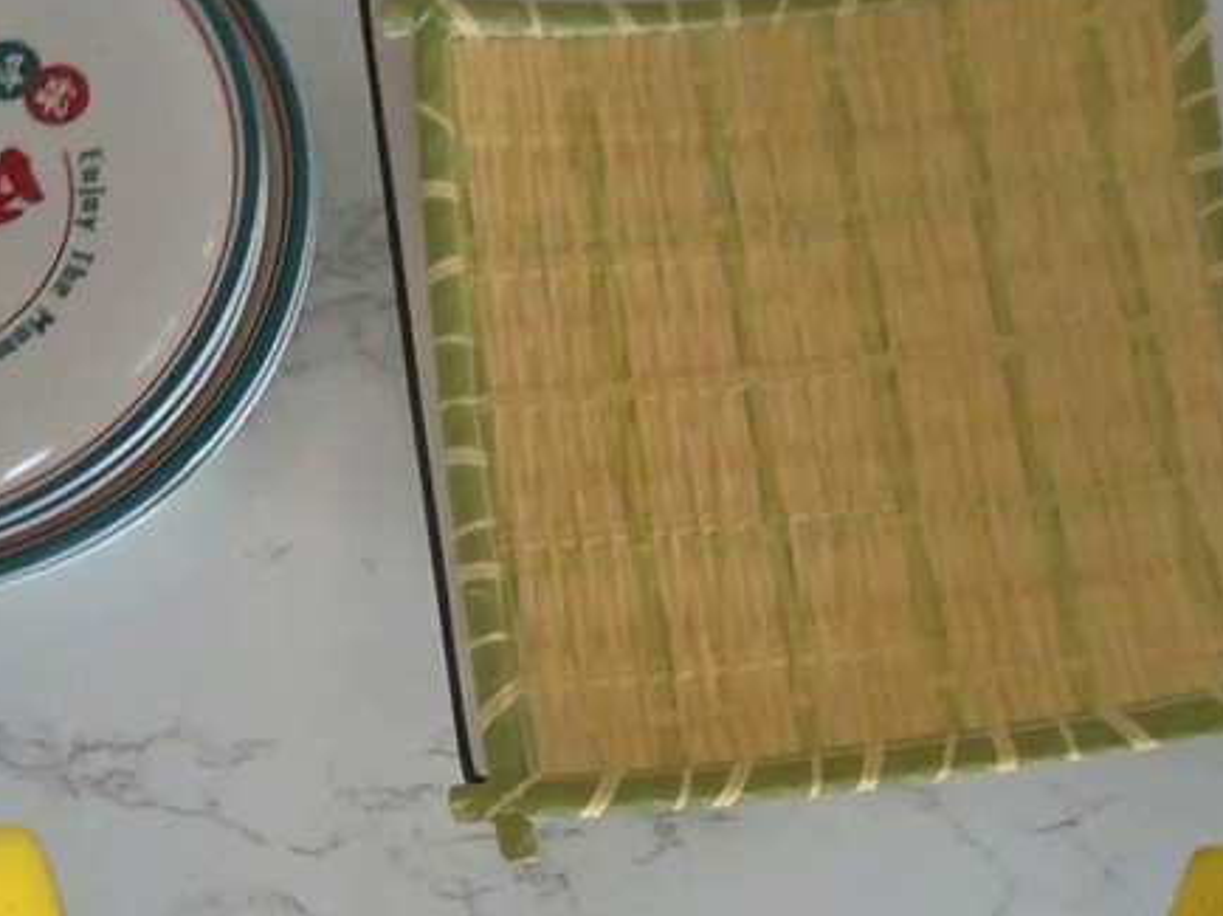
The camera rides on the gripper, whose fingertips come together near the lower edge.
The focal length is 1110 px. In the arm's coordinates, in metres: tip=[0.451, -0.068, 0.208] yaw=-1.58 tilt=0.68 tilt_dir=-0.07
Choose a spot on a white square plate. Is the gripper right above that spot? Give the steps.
White square plate: at (387, 52)
Where the gripper would land: (584, 797)
Offset right in the picture ~ -0.054 m
Offset up in the picture ~ 0.190 m
Picture right, in the arm's axes = (cos(yaw), sin(yaw)) = (cos(-1.58), sin(-1.58)) = (-0.009, -1.000)
Picture up, in the arm's axes = (-sin(yaw), cos(yaw)) = (1.000, -0.009)
Move = offset right * picture right + offset up * picture up = -0.054 * (-0.009, -1.000) + 0.190 * (1.000, -0.009) = (0.190, 0.052) m
Goal = tip + move = (0.451, -0.068) + (0.190, 0.052) = (0.641, -0.016) m
Length of the move = sqrt(0.190**2 + 0.052**2) = 0.197 m
Lined up (within 0.02 m)? 0.197 >= 0.02, so no
